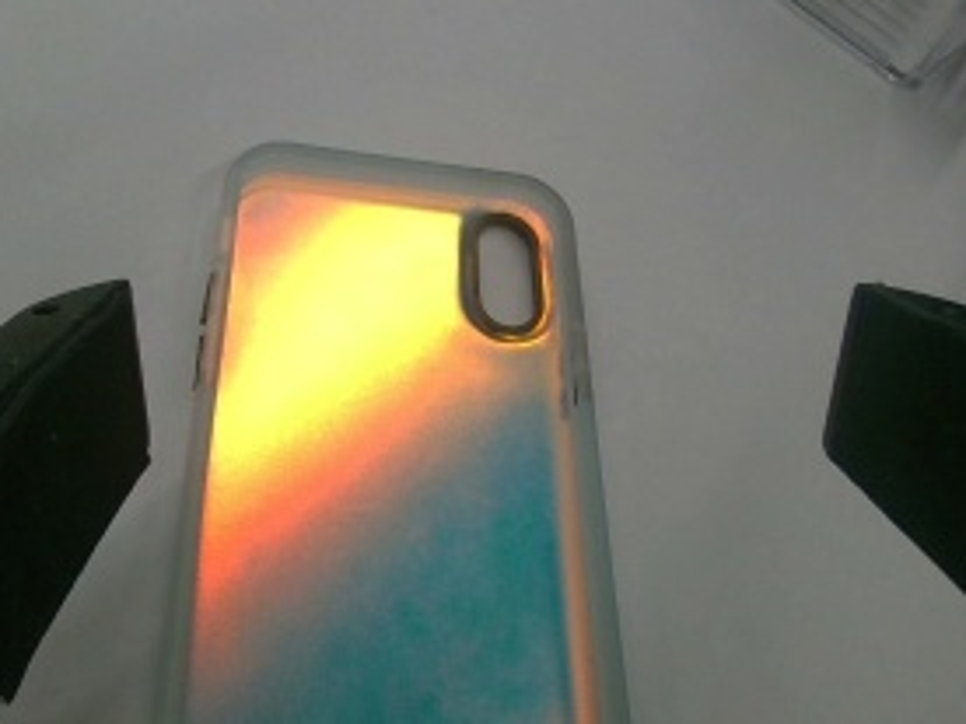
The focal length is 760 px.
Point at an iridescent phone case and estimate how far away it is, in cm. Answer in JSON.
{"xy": [390, 463], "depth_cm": 14.2}
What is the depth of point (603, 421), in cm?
15.7
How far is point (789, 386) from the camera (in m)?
0.172
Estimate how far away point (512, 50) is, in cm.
20.2
